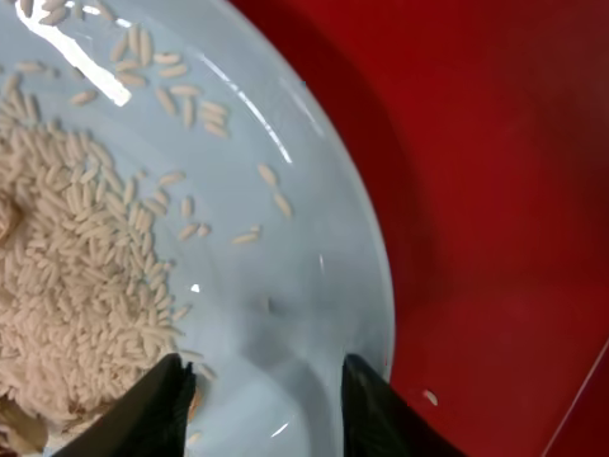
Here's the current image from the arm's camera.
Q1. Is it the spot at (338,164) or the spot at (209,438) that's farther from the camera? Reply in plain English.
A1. Probably the spot at (209,438).

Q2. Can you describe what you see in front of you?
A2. I see a pale, glossy plate with a heap of cooked rice on its left side and some loose grains scattered around it. A few brownish pieces of food sit at the left edge, and the plate rests on a shiny red surface. Two dark gripper fingers reach in from the bottom of the view.

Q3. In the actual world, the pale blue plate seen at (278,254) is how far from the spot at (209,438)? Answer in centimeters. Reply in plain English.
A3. approx 6.9 cm

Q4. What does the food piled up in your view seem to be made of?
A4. Mostly grains of rice

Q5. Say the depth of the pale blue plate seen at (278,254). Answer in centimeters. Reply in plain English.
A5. It's about 10.2 cm away.

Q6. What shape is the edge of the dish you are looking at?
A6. Its edge is curved, as on a round dish.

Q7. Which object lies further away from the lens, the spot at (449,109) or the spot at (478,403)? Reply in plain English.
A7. The spot at (478,403) is further.

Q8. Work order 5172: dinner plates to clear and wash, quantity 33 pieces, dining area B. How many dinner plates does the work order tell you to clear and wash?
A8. 33 pieces

